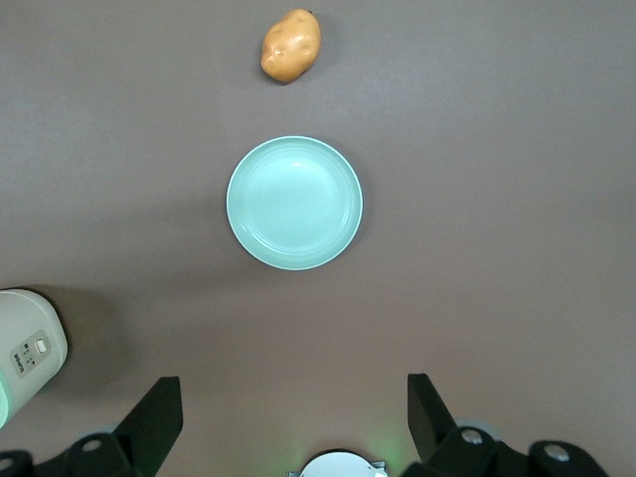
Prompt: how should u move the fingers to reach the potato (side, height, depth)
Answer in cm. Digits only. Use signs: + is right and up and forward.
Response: -3.0, +25.7, +36.0

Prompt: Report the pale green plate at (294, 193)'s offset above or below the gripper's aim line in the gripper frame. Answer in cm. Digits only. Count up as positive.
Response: +6.7

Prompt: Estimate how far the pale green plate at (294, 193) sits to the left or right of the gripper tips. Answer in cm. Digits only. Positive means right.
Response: -3.4

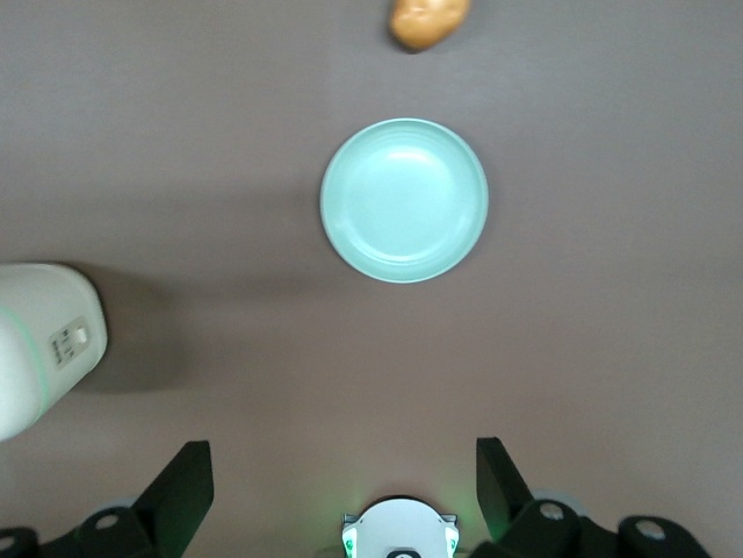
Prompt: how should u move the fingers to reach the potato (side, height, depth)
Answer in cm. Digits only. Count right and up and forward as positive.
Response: +5.5, +27.6, +34.2

